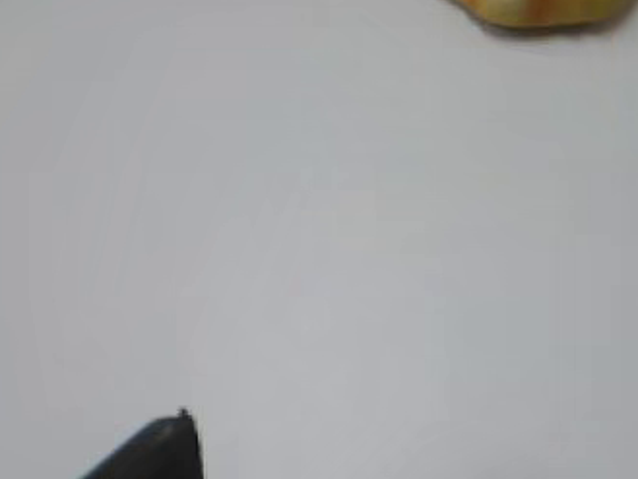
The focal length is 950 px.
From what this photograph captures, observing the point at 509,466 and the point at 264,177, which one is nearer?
the point at 509,466

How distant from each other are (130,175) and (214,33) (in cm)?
7.2

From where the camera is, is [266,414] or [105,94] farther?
[105,94]

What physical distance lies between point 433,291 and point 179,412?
0.104m

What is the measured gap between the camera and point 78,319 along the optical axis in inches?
14.74

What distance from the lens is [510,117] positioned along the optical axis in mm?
391

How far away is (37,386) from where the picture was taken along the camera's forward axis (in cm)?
36.7

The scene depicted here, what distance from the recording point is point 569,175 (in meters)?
0.381

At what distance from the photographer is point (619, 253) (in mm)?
368

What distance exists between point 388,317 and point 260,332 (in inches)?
1.93

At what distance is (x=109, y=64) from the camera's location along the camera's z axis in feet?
1.350

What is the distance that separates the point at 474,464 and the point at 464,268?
0.075 metres

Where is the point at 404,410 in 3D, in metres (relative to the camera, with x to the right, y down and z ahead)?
(0.032, 0.063, 0.353)

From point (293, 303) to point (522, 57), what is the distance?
0.472 ft

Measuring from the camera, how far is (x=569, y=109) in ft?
1.282

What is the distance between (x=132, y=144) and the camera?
1.307 ft

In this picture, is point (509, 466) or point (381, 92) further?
point (381, 92)

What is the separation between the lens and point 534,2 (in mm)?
384

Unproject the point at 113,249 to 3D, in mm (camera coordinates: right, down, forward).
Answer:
(-79, 4, 383)

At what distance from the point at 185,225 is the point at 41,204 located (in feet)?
0.187

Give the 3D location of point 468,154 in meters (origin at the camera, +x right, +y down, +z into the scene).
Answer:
(0.061, -0.035, 0.387)
